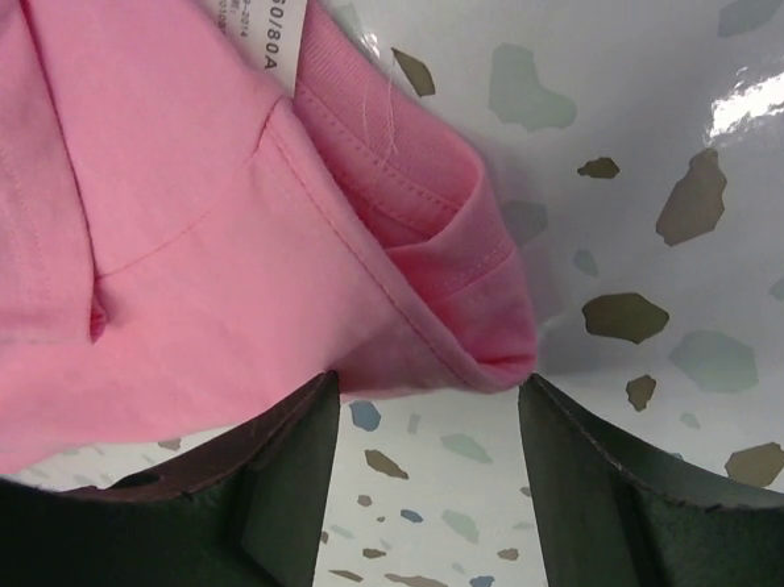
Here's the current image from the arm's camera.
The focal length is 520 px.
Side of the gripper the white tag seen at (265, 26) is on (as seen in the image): left
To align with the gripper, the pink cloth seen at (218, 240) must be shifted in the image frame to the right.
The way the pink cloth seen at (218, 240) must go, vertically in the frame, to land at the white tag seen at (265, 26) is up.
